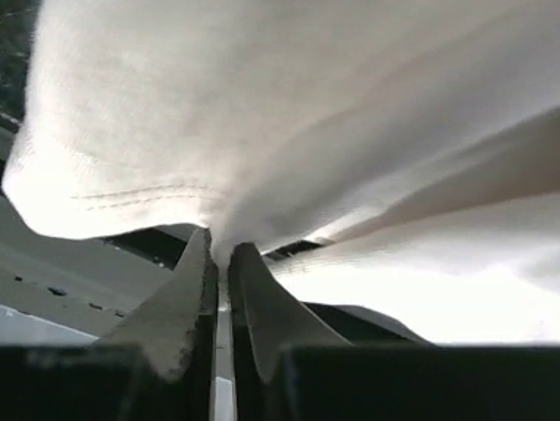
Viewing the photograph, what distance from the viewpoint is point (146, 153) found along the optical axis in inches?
4.65

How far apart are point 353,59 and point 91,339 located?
25.8 centimetres

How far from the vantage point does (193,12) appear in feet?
0.288

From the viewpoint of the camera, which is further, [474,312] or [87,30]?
[474,312]

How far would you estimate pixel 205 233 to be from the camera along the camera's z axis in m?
0.139

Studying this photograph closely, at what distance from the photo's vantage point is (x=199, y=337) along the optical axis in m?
0.081

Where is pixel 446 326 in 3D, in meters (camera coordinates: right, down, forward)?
(0.049, 0.034, 0.178)

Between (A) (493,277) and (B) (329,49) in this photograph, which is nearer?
(B) (329,49)

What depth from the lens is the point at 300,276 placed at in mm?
163

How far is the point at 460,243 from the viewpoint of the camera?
127 mm

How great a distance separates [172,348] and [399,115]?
0.183 feet

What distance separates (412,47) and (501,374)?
70 mm

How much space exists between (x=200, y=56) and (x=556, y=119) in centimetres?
6.5

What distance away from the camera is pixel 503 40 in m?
0.087

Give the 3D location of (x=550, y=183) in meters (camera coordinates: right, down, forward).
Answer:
(0.051, -0.005, 0.113)

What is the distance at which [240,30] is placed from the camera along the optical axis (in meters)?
0.091

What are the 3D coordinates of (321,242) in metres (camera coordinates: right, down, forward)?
(0.011, 0.008, 0.155)

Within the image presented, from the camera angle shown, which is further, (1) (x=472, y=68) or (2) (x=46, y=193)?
(2) (x=46, y=193)

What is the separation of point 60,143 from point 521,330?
13.2cm

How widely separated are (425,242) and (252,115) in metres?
0.049

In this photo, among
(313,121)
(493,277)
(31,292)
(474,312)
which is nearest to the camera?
(313,121)

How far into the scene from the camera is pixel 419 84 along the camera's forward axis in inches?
3.82

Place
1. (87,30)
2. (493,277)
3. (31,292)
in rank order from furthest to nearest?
(31,292)
(493,277)
(87,30)
